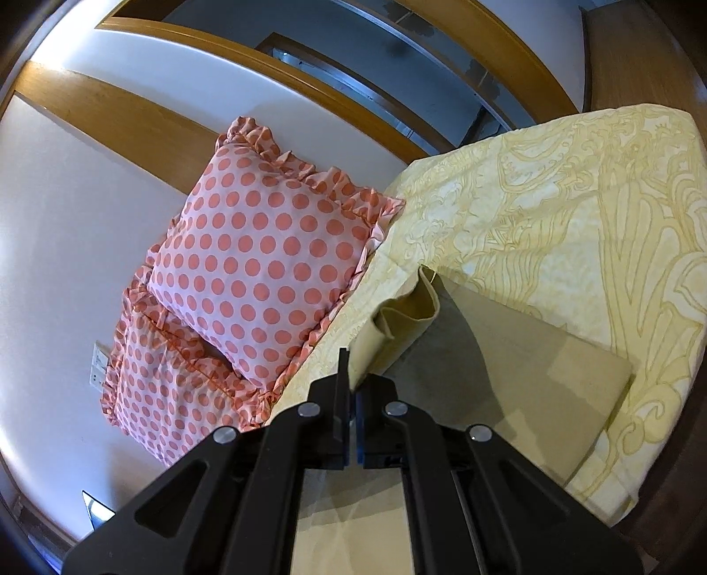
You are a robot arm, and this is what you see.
How far off is the surface at column 163, row 324 from whoever took this picture? (in mm) The surface at column 163, row 324 sits about 523 mm away.
How far off is the surface at column 552, row 386 from whoever took this picture? (in mm) The surface at column 552, row 386 sits about 90 mm away.
How far off is the surface at column 549, row 238 from whoever took this picture? (in mm) The surface at column 549, row 238 sits about 136 mm away.
How far off is the surface at column 453, row 388 from whoever took this picture? (in mm) The surface at column 453, row 388 sits about 144 mm away.
